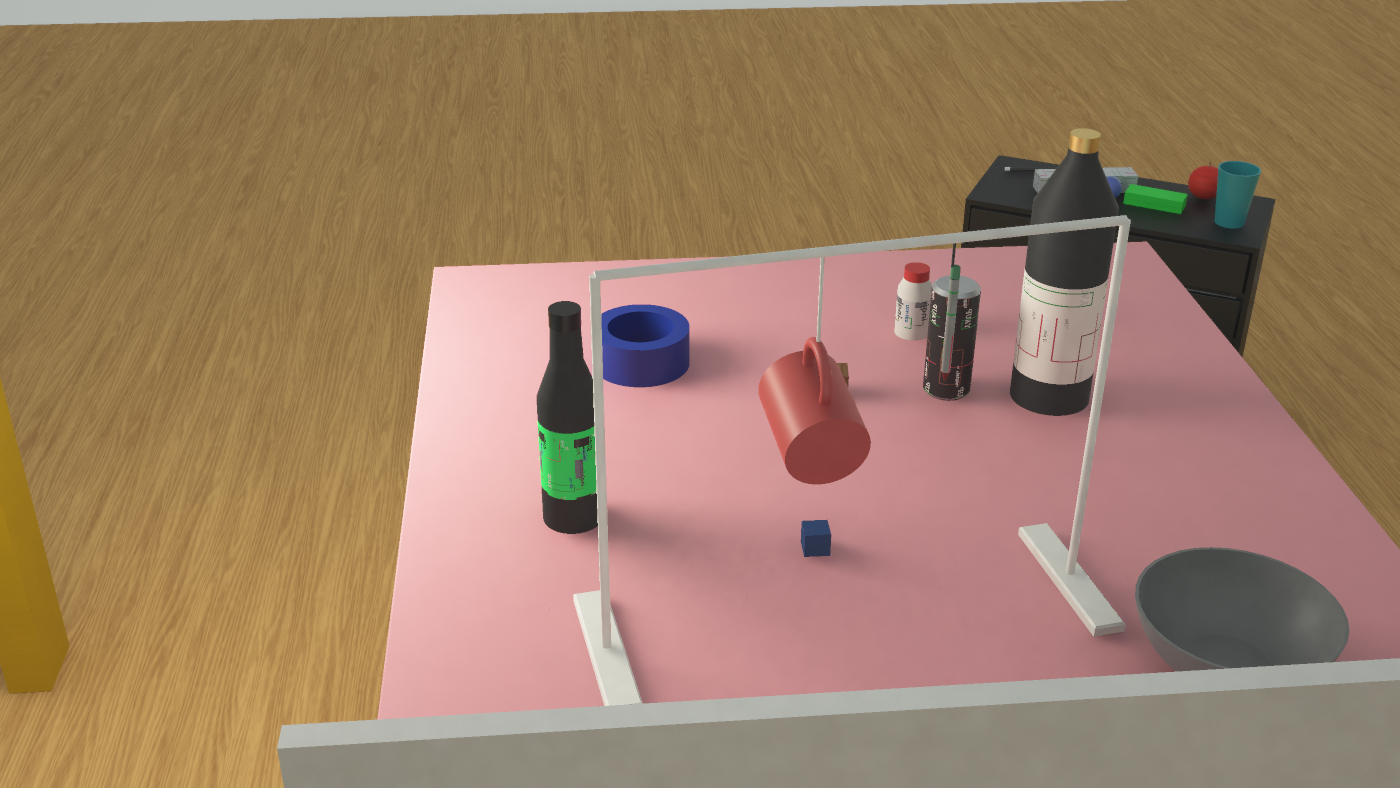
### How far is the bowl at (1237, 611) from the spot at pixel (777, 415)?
About 0.47 m.

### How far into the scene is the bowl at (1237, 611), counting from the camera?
About 1.38 m.

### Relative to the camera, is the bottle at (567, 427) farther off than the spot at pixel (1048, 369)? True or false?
False.

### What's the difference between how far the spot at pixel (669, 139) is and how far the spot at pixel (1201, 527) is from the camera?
About 3.14 m.

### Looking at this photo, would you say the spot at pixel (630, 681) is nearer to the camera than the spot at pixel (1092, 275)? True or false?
True.

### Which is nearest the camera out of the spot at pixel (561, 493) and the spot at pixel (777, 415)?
The spot at pixel (777, 415).

